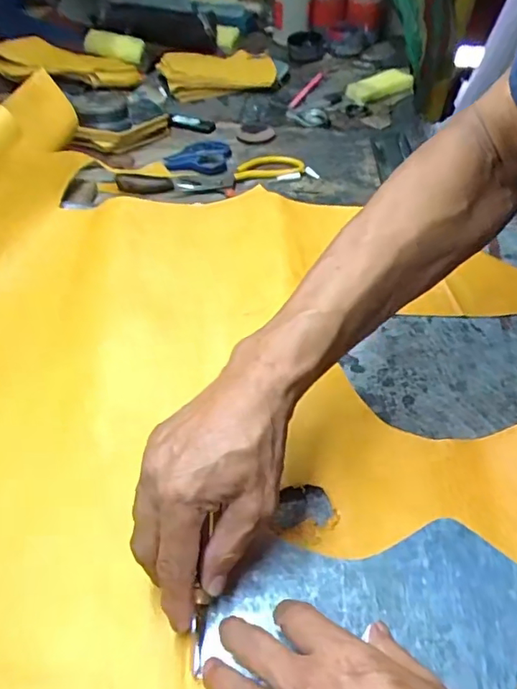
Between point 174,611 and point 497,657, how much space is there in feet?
0.627

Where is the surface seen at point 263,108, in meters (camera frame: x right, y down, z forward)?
(0.009, -0.399, 0.874)

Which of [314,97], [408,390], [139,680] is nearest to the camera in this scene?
[139,680]

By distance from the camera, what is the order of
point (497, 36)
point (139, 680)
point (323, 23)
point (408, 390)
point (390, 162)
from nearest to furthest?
point (139, 680) < point (408, 390) < point (390, 162) < point (323, 23) < point (497, 36)

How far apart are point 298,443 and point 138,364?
16.7 centimetres

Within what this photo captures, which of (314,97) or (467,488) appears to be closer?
(467,488)

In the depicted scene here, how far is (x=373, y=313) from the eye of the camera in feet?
1.077

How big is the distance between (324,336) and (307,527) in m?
0.141

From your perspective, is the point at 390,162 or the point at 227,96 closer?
the point at 390,162

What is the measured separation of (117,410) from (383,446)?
0.721 feet

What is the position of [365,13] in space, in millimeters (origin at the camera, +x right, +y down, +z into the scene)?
(211, -654, 1023)

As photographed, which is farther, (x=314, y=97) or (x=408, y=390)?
(x=314, y=97)

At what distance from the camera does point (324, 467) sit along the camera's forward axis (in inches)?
15.07

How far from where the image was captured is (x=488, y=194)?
33.3cm

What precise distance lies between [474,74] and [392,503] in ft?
7.172

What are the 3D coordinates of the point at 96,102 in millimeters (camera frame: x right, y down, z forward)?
(-226, -338, 724)

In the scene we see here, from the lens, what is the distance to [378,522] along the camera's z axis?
0.360 m

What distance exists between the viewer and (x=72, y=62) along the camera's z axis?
0.855m

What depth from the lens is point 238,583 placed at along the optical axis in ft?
1.101

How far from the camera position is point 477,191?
1.078 ft

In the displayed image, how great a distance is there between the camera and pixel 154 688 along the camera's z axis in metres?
0.295

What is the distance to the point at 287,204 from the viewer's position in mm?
584

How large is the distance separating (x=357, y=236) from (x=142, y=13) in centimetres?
89.4
